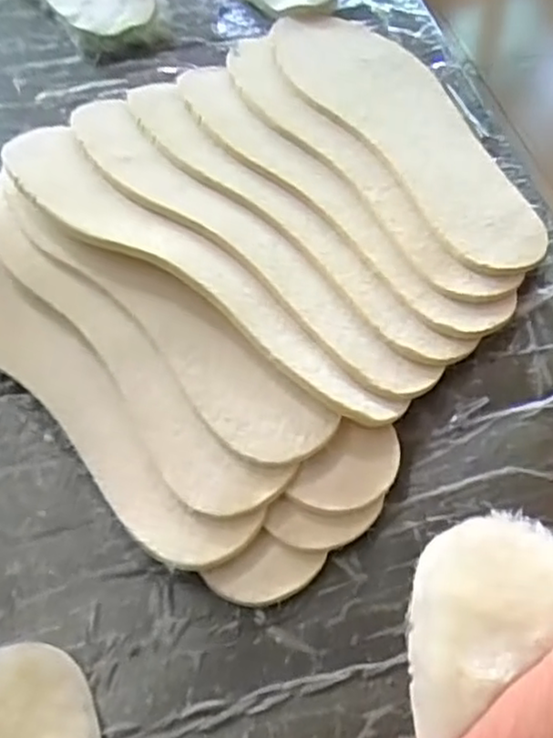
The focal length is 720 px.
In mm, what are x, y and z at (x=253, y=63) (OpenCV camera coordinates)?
(-15, -211, 502)

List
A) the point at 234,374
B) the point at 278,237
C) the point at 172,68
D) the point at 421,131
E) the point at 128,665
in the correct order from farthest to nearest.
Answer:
the point at 172,68 → the point at 421,131 → the point at 278,237 → the point at 234,374 → the point at 128,665

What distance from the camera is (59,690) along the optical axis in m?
0.317

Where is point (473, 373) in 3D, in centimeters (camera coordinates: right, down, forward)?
(10.7, 0.2, 38.1)

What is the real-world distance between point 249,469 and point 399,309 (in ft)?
0.395

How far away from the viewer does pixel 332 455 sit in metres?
0.346

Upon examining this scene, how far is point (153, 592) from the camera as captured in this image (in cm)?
34.3

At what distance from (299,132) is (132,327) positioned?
0.176 m

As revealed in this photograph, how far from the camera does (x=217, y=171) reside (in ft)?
1.413

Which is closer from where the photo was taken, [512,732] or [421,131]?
[512,732]

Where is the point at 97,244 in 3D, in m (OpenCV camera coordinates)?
(-0.092, -0.065, 0.389)

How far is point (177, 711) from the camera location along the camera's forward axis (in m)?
0.318

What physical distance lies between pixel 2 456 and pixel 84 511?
0.182ft

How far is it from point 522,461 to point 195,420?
6.44 inches

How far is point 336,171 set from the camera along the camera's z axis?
441 mm

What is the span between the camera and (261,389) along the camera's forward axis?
361 mm

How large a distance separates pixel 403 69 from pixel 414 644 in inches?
15.19

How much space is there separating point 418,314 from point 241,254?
0.100 meters

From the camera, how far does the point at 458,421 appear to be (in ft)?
1.215

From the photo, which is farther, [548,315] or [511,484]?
[548,315]

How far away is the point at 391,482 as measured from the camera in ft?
1.129

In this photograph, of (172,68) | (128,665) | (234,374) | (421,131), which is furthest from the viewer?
(172,68)

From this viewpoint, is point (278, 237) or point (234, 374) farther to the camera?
point (278, 237)
